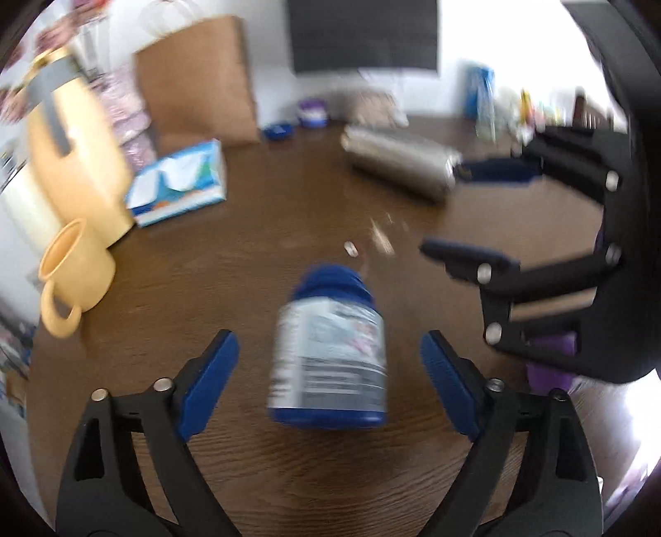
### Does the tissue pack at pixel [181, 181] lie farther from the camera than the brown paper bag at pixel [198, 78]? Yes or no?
no

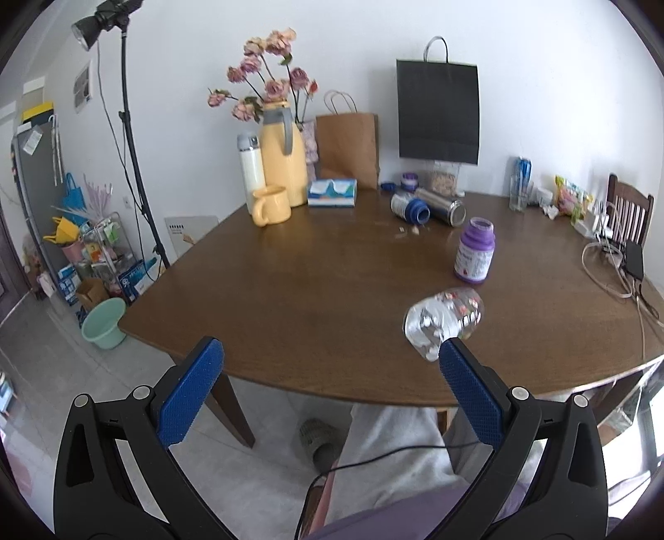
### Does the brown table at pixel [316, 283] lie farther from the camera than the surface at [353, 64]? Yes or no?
no

